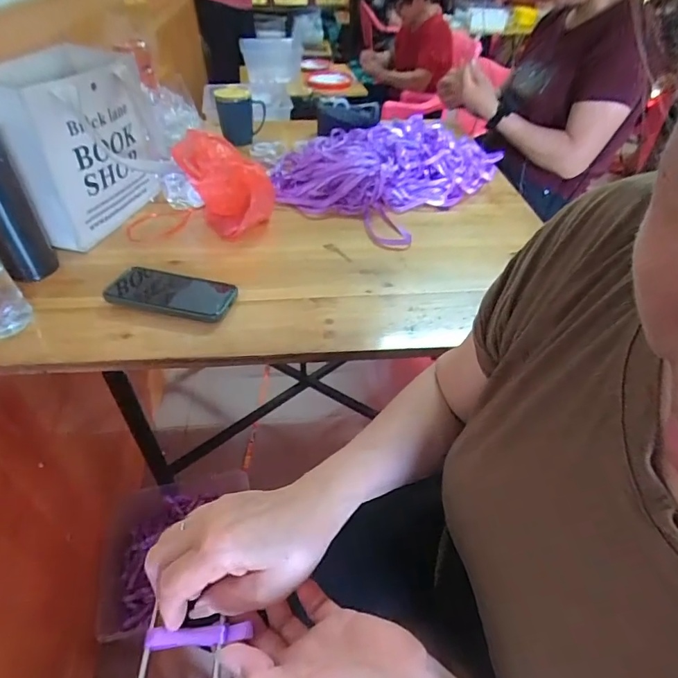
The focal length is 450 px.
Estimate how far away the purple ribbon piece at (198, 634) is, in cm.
30.6
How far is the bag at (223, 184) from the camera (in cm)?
71.5
